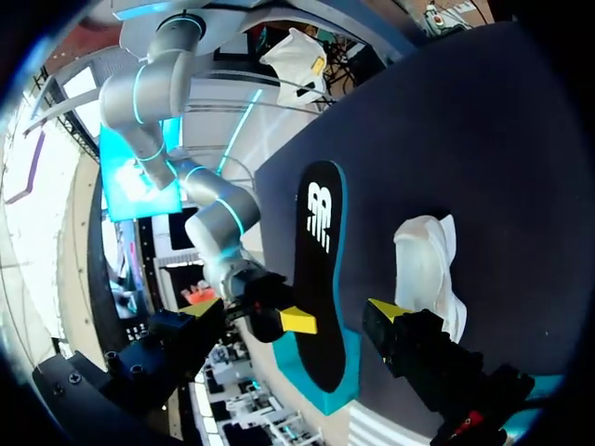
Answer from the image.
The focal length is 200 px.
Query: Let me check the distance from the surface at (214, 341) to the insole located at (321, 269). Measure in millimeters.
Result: 111 mm
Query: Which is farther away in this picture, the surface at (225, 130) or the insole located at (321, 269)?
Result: the surface at (225, 130)
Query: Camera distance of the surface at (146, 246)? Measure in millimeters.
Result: 5176 mm
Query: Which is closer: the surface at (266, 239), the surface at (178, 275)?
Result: the surface at (266, 239)
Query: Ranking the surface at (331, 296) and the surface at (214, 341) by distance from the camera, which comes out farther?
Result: the surface at (331, 296)
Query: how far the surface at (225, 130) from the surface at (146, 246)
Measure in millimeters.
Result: 4652 mm
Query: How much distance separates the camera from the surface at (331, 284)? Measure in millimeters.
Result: 159 mm
